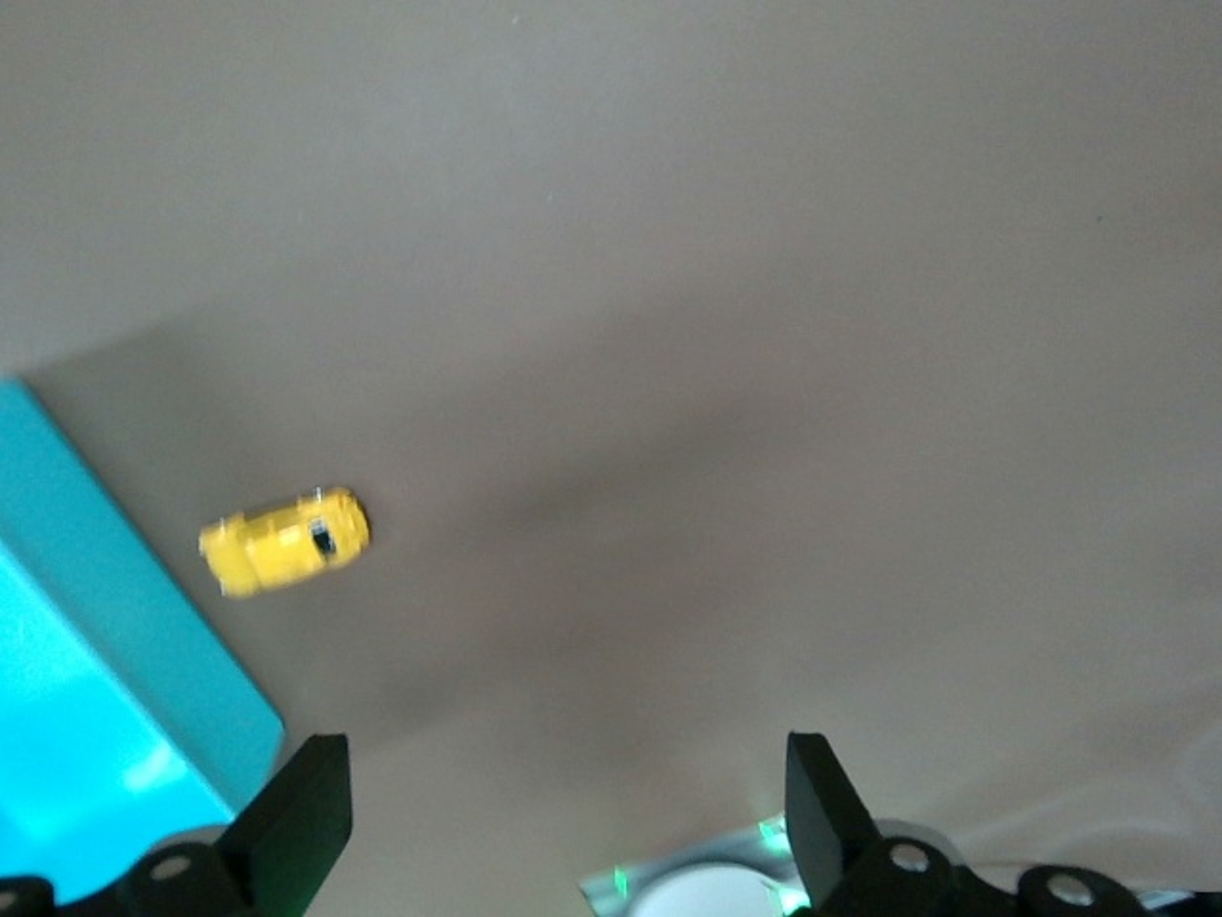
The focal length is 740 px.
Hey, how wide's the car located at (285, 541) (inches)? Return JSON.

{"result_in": 1.9}

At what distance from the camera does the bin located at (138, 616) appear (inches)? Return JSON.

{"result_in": 17.7}

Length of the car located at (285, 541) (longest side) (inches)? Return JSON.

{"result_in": 4.2}

